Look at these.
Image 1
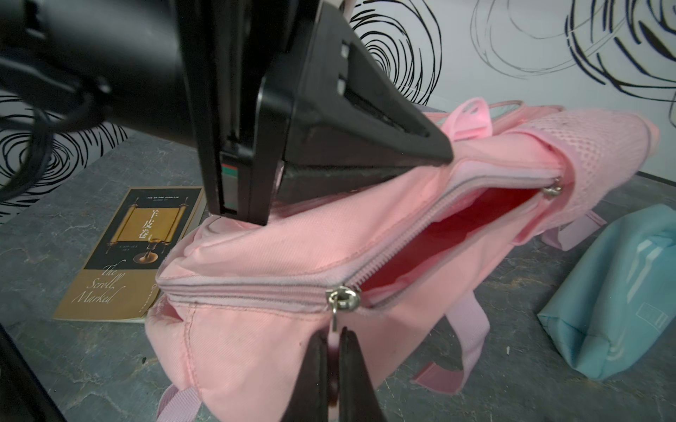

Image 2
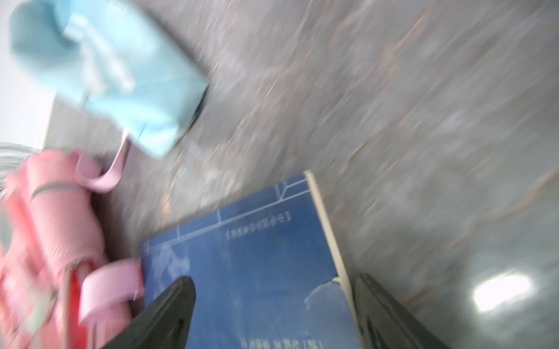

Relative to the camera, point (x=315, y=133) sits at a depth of eleven centimetres.
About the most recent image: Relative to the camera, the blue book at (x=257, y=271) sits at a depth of twelve centimetres.
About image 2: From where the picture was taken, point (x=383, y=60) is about nine centimetres away.
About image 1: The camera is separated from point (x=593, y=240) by thirty-five centimetres.
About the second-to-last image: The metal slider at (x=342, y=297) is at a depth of nine centimetres.
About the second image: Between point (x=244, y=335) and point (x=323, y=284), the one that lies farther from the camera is point (x=244, y=335).
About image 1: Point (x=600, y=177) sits eleven centimetres from the camera.
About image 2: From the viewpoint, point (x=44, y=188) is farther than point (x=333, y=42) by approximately ten centimetres.
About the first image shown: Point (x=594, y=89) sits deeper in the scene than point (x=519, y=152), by twenty-nine centimetres.
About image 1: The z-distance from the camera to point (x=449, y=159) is eleven centimetres.
